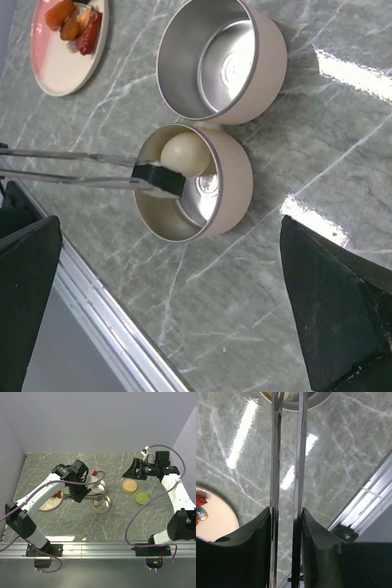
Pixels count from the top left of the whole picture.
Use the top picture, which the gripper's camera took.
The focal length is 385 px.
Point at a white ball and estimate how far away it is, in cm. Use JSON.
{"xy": [183, 153], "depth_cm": 39.5}
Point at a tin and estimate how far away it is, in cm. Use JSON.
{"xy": [232, 198], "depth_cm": 35.0}
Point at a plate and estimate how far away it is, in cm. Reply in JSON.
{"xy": [64, 64], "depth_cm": 60.6}
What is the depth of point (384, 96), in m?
0.305
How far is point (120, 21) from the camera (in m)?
0.524
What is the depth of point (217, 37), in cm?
40.3
